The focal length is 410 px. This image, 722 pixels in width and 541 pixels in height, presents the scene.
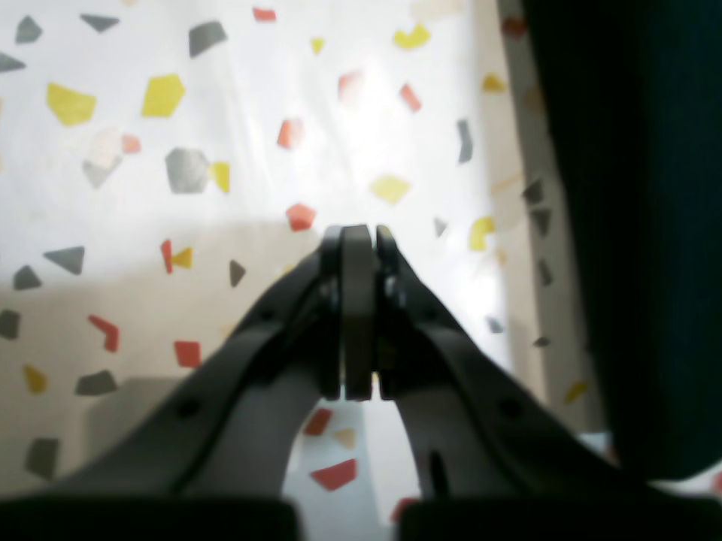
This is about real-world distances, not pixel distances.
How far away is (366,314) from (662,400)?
0.392ft

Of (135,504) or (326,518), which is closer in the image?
(135,504)

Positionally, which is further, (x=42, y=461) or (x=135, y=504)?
(x=42, y=461)

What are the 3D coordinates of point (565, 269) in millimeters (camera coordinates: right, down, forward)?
(69, 0, 140)

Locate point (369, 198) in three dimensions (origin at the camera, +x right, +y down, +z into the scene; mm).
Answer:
(3, -22, 128)

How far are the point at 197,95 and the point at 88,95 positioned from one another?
0.097 feet

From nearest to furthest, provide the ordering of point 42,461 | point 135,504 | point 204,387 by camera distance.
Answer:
1. point 135,504
2. point 204,387
3. point 42,461

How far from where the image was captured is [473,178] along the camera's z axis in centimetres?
13.4

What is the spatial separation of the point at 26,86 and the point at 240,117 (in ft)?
0.191

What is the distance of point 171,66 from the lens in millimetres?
117

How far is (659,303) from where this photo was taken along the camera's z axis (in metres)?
0.141

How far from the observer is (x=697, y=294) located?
5.66 inches

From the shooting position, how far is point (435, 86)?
0.131m

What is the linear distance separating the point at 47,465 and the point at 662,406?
19.7 centimetres

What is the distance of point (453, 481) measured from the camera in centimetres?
7.3

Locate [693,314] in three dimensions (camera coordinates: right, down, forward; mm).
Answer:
(117, 15, 144)

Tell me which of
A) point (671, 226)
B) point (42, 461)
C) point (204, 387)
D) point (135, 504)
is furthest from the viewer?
point (671, 226)

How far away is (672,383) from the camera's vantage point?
14.2cm

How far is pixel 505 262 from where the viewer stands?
0.446 feet

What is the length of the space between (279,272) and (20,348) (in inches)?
2.96

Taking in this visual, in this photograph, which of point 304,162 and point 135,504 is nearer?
point 135,504

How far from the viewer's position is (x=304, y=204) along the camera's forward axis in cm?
12.5
